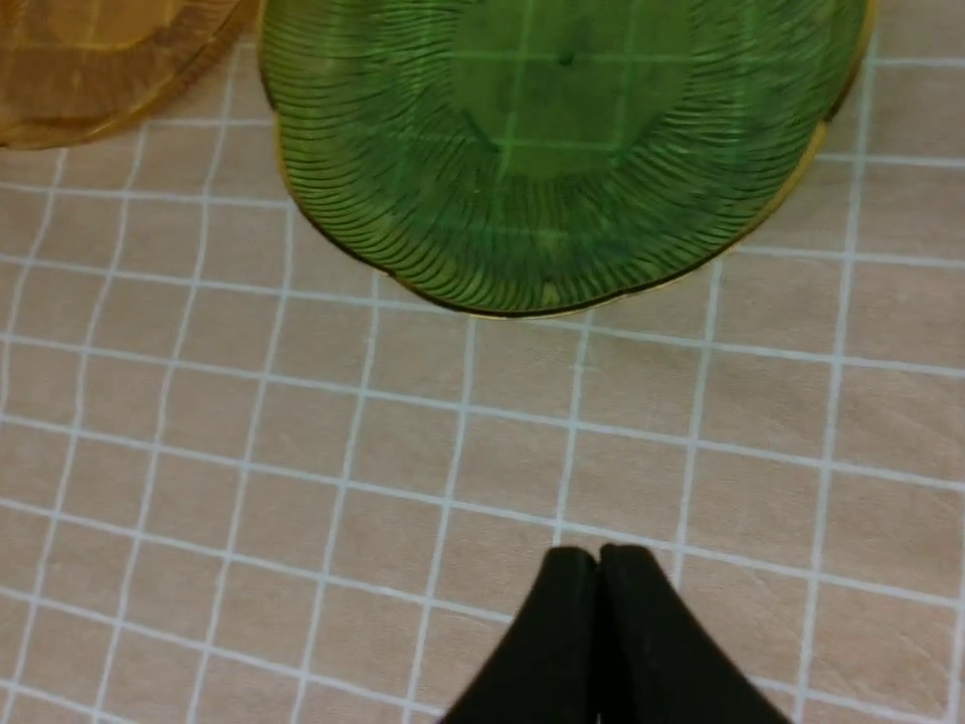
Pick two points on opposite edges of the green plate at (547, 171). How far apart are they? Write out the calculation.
True size ≈ 21.2 cm
Edges: (277, 159), (812, 159)
Size in the image = 812 - 277 = 535 px
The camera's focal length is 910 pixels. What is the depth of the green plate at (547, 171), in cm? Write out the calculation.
Depth = focal length * true size / size in the image = 910 * 21.2 / 535 = 36.1 cm
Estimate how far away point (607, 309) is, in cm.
36.1
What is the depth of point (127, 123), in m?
0.43
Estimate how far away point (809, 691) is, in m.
0.32
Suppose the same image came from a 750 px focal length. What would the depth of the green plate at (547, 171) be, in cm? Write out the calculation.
Depth = focal length * true size / size in the image = 750 * 21.2 / 535 = 29.7 cm
